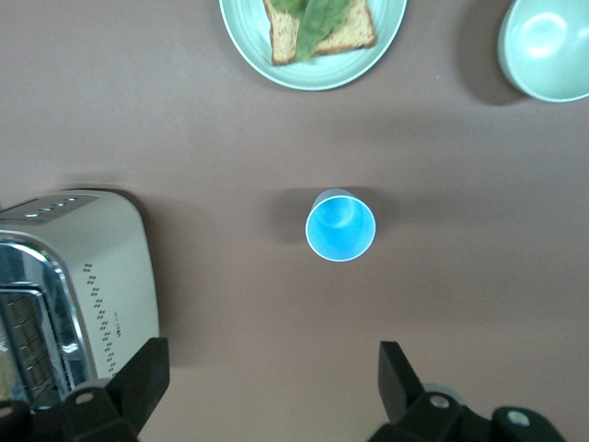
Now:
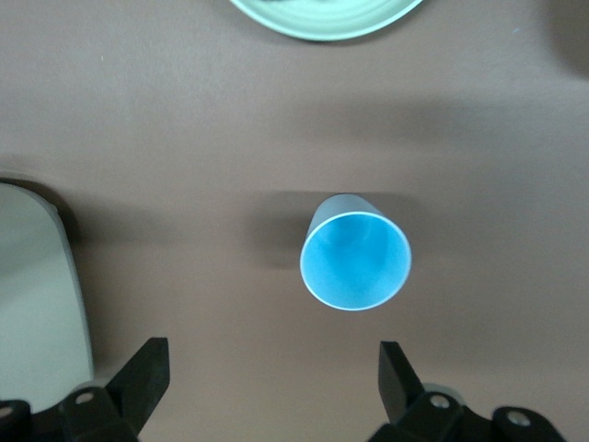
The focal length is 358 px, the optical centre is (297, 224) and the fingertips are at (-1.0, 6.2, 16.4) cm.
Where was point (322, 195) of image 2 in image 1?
[319, 190]
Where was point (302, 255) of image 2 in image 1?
[306, 229]
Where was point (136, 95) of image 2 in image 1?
[192, 128]
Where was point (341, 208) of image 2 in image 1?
[329, 194]
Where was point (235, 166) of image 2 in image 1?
[258, 172]
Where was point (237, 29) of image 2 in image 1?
[258, 84]
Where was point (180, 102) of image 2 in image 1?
[221, 132]
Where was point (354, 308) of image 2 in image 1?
[342, 259]
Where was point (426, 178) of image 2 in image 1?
[388, 174]
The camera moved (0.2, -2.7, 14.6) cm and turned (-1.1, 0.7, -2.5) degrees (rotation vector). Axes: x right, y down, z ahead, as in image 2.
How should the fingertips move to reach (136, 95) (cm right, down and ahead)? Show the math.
Same point in image 1: (192, 128)
Lens distortion: small
With the camera's turn undone = (192, 128) rotated by (1.1, -0.7, 2.5) degrees = (191, 116)
Parallax in x = 191 - 136 = 55 px
Pixels from centre = 191 - 297 = -106 px
Depth = (focal length * move right - pixels from centre * move ahead) / parallax = (358 * 0.2 - (-106) * 14.6) / 55 = (71.6 - (-1547.6)) / 55 = 1619.2 / 55 = 29.4 cm
Right of the camera: about -13.4 cm
Down from the camera: about -10.8 cm
Offset = (right, down, depth) - fingertips = (-13.4, -10.8, 29.4) - (-1.0, 6.2, 16.4) = (-12.4, -17.0, 13.0) cm
Between the fingers? no
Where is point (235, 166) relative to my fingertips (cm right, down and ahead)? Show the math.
Same point in image 1: (258, 172)
Lens distortion: small
With the camera's turn undone = (258, 172) rotated by (1.1, -0.7, 2.5) degrees = (256, 163)
Parallax in x = 256 - 235 = 21 px
Pixels from centre = 256 - 297 = -41 px
Depth = (focal length * move right - pixels from centre * move ahead) / parallax = (358 * 0.2 - (-41) * 14.6) / 21 = (71.6 - (-598.6)) / 21 = 670.2 / 21 = 31.9 cm
Right of the camera = (x - centre x) * depth / focal length = (235 - 297) * 31.9 / 358 = -5.5 cm
Down from the camera = (y - centre y) * depth / focal length = (166 - 224) * 31.9 / 358 = -5.2 cm
Offset = (right, down, depth) - fingertips = (-5.5, -5.2, 31.9) - (-1.0, 6.2, 16.4) = (-4.5, -11.4, 15.5) cm
Between the fingers? no
